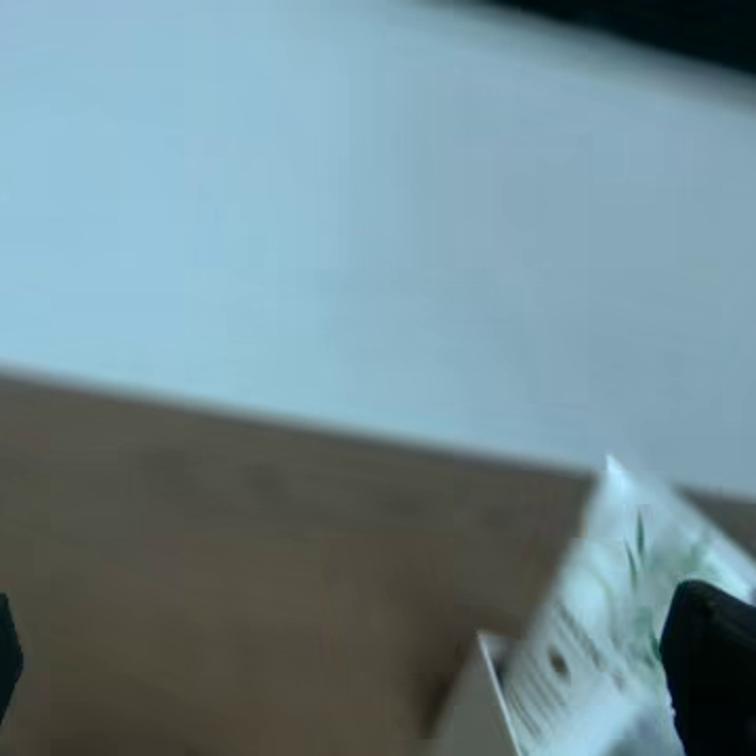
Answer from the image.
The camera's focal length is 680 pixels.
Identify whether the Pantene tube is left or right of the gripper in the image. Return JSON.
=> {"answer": "right"}
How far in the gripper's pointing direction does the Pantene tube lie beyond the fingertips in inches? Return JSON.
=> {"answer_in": 4.7}
